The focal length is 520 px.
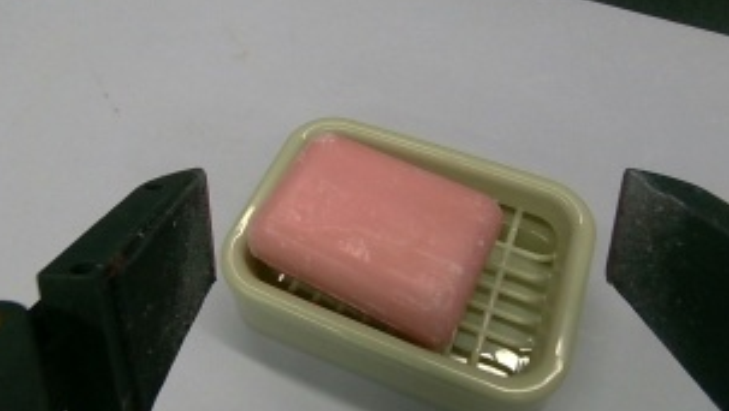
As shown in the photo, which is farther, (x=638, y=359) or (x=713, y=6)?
(x=713, y=6)

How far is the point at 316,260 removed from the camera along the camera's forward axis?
0.172 metres

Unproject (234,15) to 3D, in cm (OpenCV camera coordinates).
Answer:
(-7.7, -11.2, 30.4)

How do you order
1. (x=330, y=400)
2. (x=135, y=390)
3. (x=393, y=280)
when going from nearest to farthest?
(x=135, y=390) < (x=393, y=280) < (x=330, y=400)

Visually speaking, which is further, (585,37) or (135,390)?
(585,37)

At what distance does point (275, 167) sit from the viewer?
8.13 inches

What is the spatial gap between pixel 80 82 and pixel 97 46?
2.9cm

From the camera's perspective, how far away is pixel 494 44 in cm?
28.3

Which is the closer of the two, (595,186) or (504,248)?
(504,248)

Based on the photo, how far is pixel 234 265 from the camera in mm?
183

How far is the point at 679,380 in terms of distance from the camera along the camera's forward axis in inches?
7.42

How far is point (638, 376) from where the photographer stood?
0.190 metres

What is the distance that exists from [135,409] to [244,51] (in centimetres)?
24.6

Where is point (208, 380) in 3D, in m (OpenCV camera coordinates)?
(-0.057, 0.064, 0.195)

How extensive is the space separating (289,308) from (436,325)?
48mm

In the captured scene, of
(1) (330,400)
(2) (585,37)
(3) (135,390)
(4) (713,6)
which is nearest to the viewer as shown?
(3) (135,390)

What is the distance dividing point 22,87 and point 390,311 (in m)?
0.243

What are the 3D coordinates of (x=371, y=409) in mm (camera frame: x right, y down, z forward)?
(3, 72, 187)

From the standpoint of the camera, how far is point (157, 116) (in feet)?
0.866

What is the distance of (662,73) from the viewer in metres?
0.266

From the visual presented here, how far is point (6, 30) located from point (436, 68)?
255 mm

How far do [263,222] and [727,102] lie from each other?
0.771ft

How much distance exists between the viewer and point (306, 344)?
0.622 feet
